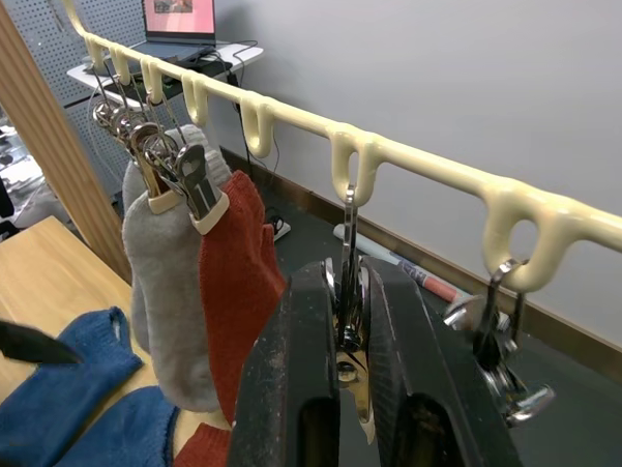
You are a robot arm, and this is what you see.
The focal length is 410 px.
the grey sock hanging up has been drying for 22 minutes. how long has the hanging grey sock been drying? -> 22 minutes
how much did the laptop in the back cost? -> the photo can't tell you what the laptop cost.
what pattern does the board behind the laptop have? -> it's covered in rows of small holes, like a pegboard.
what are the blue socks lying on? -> the wooden table
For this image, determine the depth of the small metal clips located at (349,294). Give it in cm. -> 9.4
